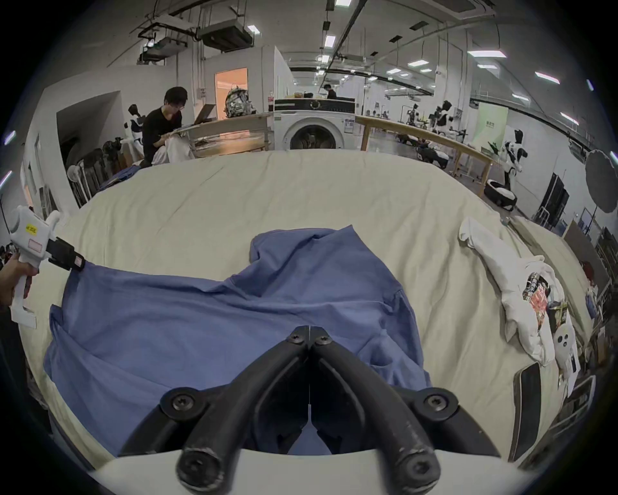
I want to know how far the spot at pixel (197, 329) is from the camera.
17.9 centimeters.

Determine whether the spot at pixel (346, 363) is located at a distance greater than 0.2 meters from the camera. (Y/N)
N.

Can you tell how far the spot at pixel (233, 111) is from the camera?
117.2 centimeters.

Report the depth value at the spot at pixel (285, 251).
23.8 centimeters.

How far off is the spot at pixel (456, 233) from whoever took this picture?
31.7 centimeters.

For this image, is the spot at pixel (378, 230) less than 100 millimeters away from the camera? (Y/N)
N.

